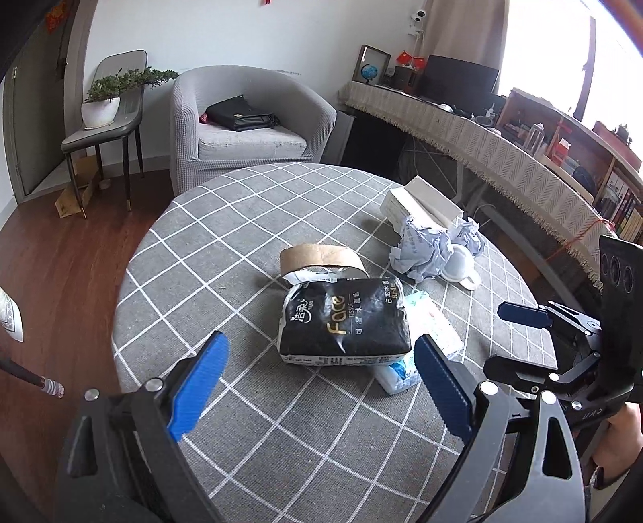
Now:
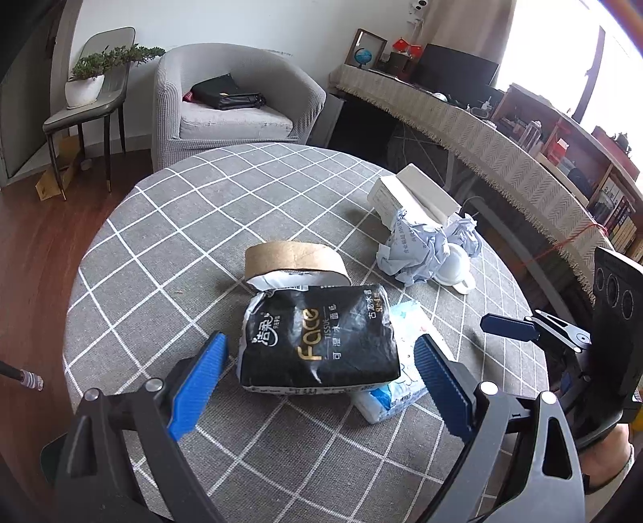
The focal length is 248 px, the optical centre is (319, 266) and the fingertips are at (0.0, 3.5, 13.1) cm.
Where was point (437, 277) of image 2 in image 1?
[444, 274]
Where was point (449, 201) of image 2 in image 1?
[453, 207]
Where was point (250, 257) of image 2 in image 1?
[284, 256]
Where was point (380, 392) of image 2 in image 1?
[396, 364]
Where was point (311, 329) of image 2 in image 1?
[338, 310]
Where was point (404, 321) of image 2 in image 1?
[414, 308]
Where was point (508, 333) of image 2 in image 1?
[522, 320]
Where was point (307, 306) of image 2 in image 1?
[335, 294]
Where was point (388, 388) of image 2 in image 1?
[403, 360]
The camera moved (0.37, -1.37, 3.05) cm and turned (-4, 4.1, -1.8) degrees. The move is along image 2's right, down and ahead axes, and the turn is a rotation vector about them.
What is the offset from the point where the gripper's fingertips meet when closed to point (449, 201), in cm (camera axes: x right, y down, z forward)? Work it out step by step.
Same point in image 1: (453, 207)
Lens distortion: too large to triangulate
Estimated depth ≈ 21.2 cm
Right of the camera ≈ 12.7 cm
Down from the camera ≈ -6.4 cm
Offset = (right, down, depth) - fingertips = (12.7, -6.4, 21.2) - (0.0, 3.5, 13.1) = (12.7, -9.9, 8.1) cm
Between the fingers? no
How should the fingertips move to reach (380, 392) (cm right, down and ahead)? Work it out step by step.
Same point in image 1: (396, 364)
Lens distortion: too large to triangulate
Estimated depth ≈ 11.1 cm
Right of the camera ≈ 3.1 cm
Down from the camera ≈ 6.3 cm
Offset = (right, down, depth) - fingertips = (3.1, 6.3, 11.1) - (0.0, 3.5, 13.1) = (3.1, 2.8, -2.0) cm
Between the fingers? no
